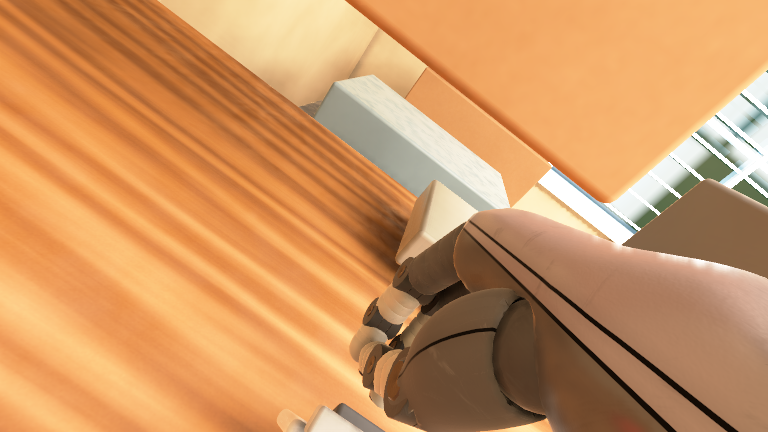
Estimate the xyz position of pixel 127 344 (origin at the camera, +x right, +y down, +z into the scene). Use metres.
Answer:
(-0.149, 0.075, 0.214)

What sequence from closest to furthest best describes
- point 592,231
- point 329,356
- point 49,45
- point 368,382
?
point 368,382
point 329,356
point 49,45
point 592,231

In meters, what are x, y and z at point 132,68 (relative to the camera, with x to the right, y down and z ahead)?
(-0.291, -0.171, 0.427)

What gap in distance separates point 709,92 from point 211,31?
1.033m

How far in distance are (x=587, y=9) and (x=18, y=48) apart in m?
0.471

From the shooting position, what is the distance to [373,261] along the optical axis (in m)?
0.429

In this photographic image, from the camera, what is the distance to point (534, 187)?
2.528 meters

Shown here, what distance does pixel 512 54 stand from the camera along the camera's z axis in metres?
0.220

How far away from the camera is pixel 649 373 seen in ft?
0.154

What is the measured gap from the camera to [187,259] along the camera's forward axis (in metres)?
0.281

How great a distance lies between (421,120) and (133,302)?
113.5 cm

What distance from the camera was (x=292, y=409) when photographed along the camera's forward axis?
24.4 centimetres

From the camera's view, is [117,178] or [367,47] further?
[367,47]

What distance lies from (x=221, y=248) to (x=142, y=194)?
0.250 feet

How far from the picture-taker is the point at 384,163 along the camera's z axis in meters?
1.033

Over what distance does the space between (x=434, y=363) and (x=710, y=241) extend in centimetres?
50.8

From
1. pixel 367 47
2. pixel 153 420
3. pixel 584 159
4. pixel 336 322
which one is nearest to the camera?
pixel 153 420

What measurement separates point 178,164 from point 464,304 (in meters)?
0.352

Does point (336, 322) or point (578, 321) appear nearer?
point (578, 321)

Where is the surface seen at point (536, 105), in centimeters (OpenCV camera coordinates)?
(9.4, -6.8, 22.8)

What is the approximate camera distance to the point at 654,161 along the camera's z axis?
0.227 m

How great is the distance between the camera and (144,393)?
7.94 inches

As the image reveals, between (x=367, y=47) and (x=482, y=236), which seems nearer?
(x=482, y=236)
